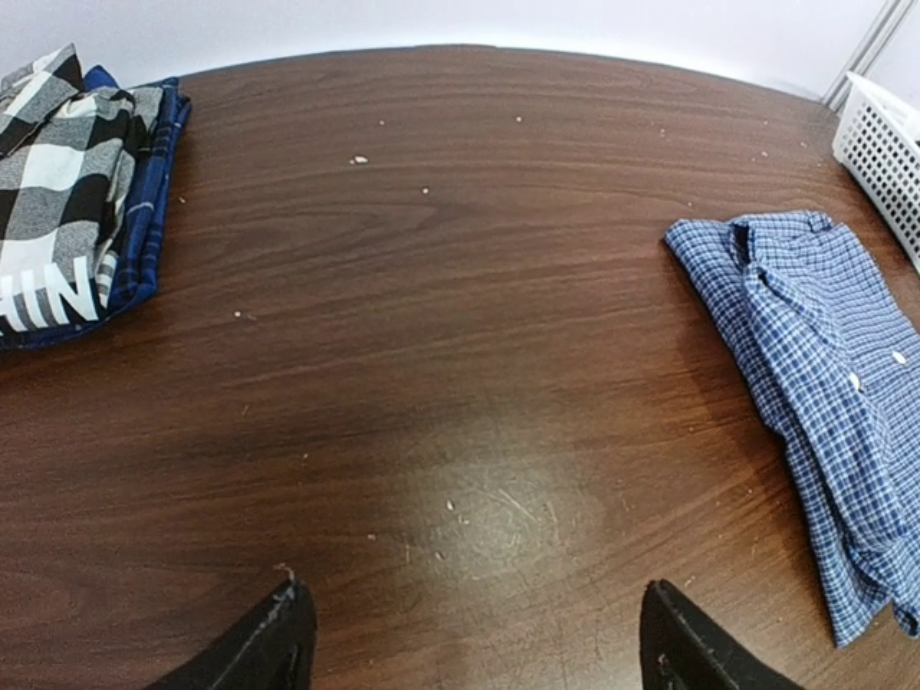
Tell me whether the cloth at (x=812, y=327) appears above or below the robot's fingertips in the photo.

above

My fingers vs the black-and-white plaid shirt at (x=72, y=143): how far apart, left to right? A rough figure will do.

25 cm to the left

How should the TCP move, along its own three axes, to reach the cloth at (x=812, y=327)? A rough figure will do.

20 cm to the right; 1 cm up; 17 cm forward

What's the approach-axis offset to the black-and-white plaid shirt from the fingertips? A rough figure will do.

18 cm

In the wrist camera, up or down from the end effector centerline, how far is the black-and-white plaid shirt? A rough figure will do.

12 cm up

